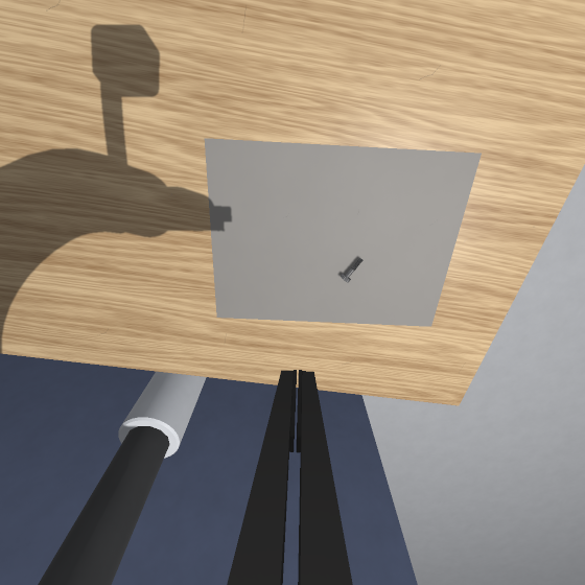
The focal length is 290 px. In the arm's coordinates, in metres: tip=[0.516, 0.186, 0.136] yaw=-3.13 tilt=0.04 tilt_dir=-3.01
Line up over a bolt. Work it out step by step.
Bolt: pixel (351, 271)
Spot straight below the gripper: (294, 251)
Offset right in the picture: about 0.065 m
Offset up in the picture: about -0.019 m
Picture right, in the arm's axes = (cos(yaw), sin(yaw)) = (cos(-3.13), sin(-3.13)) = (-1.000, -0.012)
Picture up, in the arm's axes = (-sin(yaw), cos(yaw)) = (0.012, -1.000)
Move = offset right * picture right + offset up * picture up = 0.065 * (-1.000, -0.012) + (-0.019) * (0.012, -1.000) = (-0.065, 0.018) m
New position = tip + move = (0.516, 0.186) + (-0.065, 0.018) = (0.451, 0.204) m
Length of the move = sqrt((-0.065)^2 + 0.018^2) = 0.067 m
Lined up already (within 0.02 m)? 0.067 >= 0.02, so no
